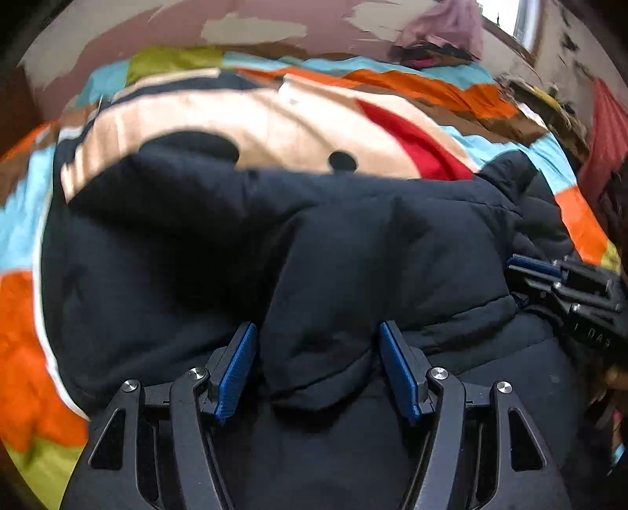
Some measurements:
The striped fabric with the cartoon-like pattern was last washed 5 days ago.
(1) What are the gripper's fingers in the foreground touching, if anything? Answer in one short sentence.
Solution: They are touching dark, puffy fabric.
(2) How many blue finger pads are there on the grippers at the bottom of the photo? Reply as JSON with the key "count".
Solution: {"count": 2}
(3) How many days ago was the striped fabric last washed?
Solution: 5 days ago
(4) Pick the nearer of the surface at (428, 399) and the surface at (242, 89). Format: JSON
Solution: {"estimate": "surface at (428, 399)"}
(5) Which is at a greater distance from the camera, the blanket at (274, 117) or the surface at (216, 275)? Format: JSON
Solution: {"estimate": "blanket at (274, 117)"}
(6) Checking: how far is the surface at (216, 275) from the blanket at (274, 117) in millimeters? Format: JSON
Solution: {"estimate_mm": 191}
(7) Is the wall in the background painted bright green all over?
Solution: No, it isn't.
